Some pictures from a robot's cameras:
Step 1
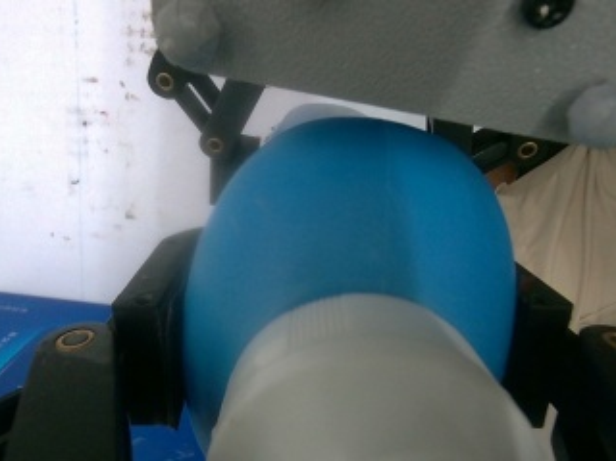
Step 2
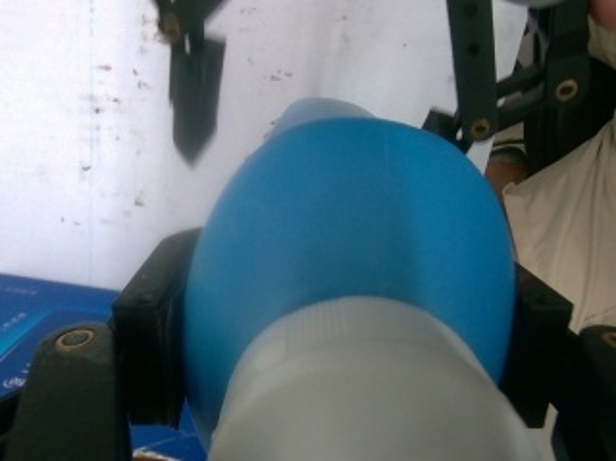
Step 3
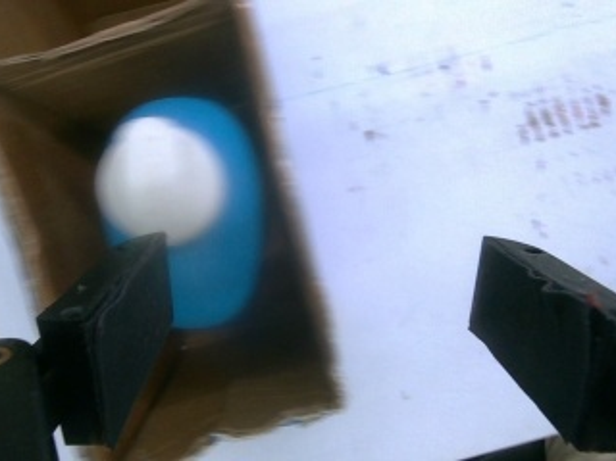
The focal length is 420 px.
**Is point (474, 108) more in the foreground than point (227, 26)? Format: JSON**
{"answer": false}

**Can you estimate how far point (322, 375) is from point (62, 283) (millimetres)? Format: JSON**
{"answer_mm": 111}

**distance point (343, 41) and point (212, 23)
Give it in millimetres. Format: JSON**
{"answer_mm": 179}

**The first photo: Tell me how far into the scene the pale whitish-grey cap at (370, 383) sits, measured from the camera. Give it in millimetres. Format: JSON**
{"answer_mm": 51}

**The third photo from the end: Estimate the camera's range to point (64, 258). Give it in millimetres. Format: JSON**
{"answer_mm": 330}

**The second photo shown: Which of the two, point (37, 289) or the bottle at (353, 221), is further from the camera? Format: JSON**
{"answer": "point (37, 289)"}

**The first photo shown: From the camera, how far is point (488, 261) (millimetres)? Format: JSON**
{"answer_mm": 81}

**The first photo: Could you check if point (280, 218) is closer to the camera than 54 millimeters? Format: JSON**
{"answer": false}

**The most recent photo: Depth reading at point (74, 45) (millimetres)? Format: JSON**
{"answer_mm": 137}

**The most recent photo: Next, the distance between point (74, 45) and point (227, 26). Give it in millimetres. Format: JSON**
{"answer_mm": 56}

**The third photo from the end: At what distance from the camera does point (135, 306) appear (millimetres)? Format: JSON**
{"answer_mm": 74}

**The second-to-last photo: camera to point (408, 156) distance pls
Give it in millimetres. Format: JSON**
{"answer_mm": 81}

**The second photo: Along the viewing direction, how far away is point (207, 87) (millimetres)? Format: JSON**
{"answer_mm": 147}

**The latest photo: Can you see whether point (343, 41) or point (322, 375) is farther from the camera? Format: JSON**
{"answer": "point (343, 41)"}

